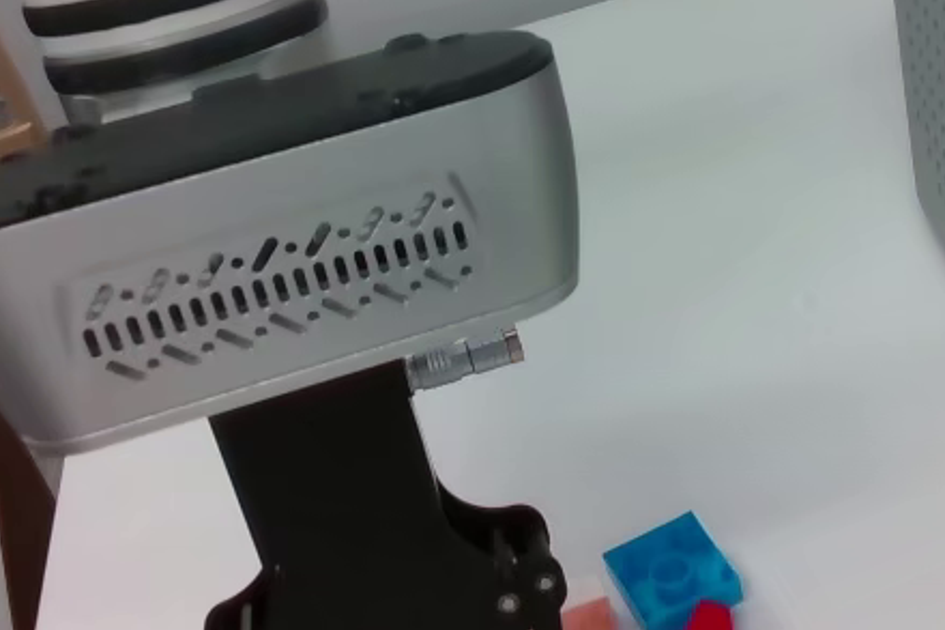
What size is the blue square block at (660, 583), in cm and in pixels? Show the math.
True span ≈ 3.2 cm
Opposite edges: (625, 601), (721, 553)
Span in the image = √((721 - 625)² + (601 - 553)²) = 107 px
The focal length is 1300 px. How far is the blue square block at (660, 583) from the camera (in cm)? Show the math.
Distance from the camera = focal length · true span / span in the image = 1300 · 3.2 / 107 = 38.9 cm
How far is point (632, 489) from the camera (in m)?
0.438
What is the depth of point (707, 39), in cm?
70.6
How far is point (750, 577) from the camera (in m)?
0.396
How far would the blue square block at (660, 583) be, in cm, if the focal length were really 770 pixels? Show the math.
Distance from the camera = focal length · true span / span in the image = 770 · 3.2 / 107 = 23.0 cm
